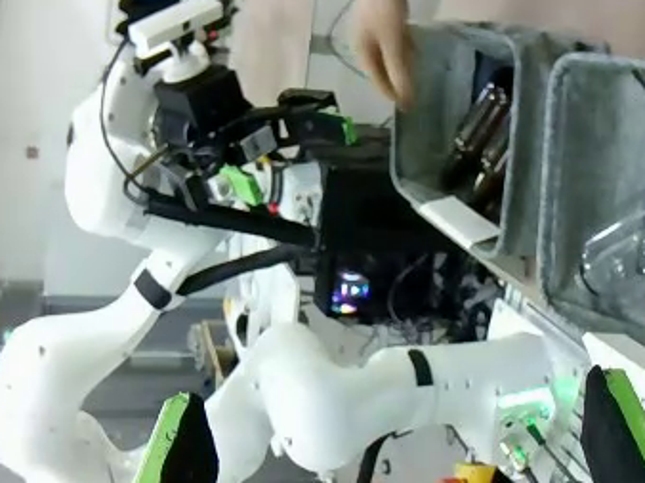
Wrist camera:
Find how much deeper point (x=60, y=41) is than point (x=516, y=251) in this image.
411.2 centimeters
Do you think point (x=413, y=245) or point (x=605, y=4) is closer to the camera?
Point (x=605, y=4)
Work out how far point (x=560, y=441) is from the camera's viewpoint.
81.5 centimeters
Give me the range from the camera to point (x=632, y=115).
51.5 centimeters
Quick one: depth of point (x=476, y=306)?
228.5 centimeters
